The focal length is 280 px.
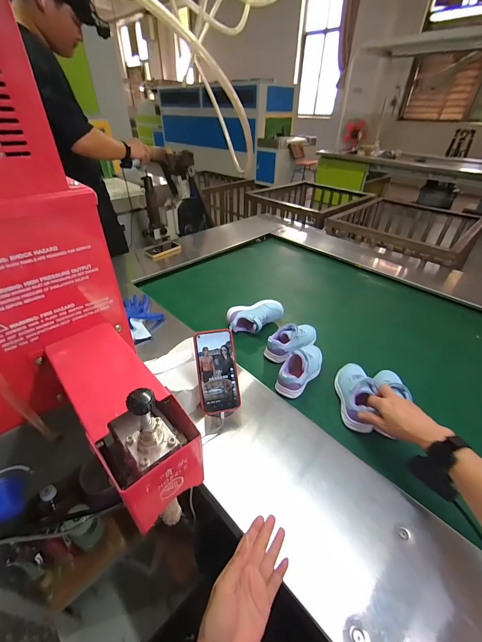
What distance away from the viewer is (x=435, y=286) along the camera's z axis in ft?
4.041

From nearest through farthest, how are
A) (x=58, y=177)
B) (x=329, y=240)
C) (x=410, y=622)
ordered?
(x=58, y=177) < (x=410, y=622) < (x=329, y=240)

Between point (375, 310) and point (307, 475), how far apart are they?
0.946m

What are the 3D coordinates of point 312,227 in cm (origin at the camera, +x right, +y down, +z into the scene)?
(40.6, -53.4, 158.6)

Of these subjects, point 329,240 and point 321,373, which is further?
point 329,240

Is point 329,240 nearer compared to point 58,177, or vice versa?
point 58,177

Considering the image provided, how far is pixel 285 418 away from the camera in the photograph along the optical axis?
1.909 ft

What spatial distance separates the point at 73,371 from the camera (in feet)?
0.949

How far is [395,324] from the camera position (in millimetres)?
1187

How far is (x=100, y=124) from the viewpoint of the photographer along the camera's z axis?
1748 millimetres

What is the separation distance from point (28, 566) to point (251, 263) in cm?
112.7

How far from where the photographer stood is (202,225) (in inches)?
63.68

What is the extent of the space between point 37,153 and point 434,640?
2.264ft

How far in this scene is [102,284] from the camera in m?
0.329

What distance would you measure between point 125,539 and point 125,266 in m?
1.154

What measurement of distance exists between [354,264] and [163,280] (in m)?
0.816

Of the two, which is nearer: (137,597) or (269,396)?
(269,396)

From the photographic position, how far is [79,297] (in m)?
0.318

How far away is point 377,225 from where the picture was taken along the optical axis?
74.40 inches

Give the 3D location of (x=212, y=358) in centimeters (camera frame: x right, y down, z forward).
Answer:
(-5.8, 7.4, 55.7)

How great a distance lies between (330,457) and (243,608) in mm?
252

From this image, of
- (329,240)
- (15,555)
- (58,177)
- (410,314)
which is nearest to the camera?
(58,177)

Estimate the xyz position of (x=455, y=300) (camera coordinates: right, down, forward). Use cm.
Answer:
(74.3, -7.2, 96.9)
